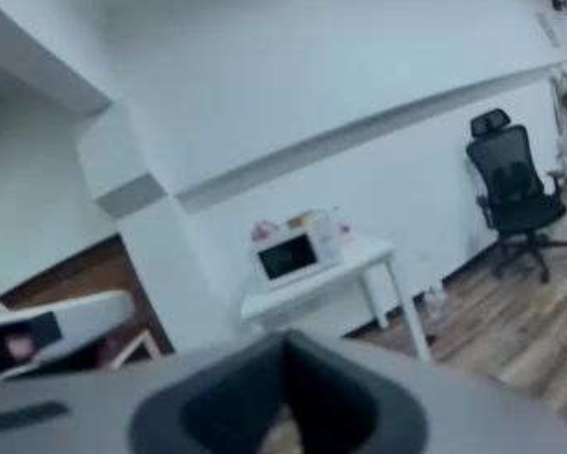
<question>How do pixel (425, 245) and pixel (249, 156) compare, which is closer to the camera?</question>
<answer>Pixel (249, 156).</answer>
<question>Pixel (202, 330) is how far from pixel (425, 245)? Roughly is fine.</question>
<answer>Approx. 171cm.</answer>
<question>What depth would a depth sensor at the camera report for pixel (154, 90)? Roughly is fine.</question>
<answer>Approx. 141cm.</answer>
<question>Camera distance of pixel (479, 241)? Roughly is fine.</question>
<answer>Approx. 182cm.</answer>
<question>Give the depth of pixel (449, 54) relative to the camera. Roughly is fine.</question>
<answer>Approx. 159cm.</answer>
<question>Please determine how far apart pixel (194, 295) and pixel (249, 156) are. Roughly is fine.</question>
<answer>Approx. 92cm.</answer>
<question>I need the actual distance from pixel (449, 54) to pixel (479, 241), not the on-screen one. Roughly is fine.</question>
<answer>Approx. 165cm.</answer>
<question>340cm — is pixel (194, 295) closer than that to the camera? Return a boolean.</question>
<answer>True</answer>
